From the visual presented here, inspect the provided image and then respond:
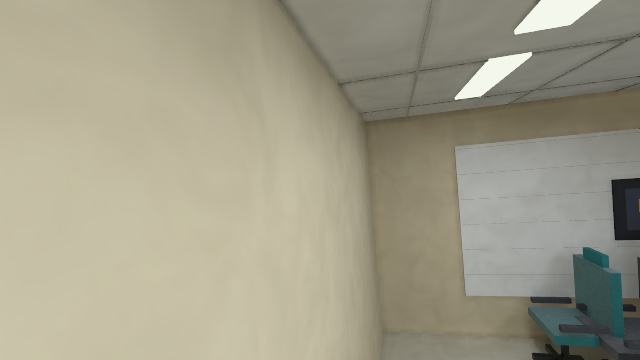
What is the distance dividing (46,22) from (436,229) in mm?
4535

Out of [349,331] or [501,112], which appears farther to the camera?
[501,112]

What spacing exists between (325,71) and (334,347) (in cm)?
162.7

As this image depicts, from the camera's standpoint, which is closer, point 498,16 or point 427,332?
point 498,16

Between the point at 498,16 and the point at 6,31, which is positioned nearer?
the point at 6,31

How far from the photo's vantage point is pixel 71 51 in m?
0.385

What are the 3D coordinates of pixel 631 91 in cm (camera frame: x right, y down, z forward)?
(382.5, -108.7, 369.4)

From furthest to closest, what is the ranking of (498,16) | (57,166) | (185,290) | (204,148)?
(498,16) > (204,148) > (185,290) > (57,166)

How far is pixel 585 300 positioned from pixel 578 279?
0.238m

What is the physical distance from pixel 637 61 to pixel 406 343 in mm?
3979

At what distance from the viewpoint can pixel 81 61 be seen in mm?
397

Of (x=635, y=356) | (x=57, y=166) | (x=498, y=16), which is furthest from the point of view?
(x=635, y=356)

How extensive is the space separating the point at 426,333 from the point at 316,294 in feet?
12.721

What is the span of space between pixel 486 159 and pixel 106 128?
4.465 metres

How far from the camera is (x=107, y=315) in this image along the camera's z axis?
0.404m

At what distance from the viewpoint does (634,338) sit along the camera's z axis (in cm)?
305.8

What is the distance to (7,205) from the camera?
310 millimetres

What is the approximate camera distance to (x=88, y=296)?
15.05 inches

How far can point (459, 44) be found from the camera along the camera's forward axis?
178.7 cm

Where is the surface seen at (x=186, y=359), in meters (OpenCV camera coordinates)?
(-0.240, 0.322, 0.540)

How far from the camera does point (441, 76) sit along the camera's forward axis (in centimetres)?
243.5

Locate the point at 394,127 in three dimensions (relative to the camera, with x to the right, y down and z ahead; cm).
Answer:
(108.9, -76.7, 439.8)

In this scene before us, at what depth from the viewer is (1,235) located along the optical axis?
30.4 cm
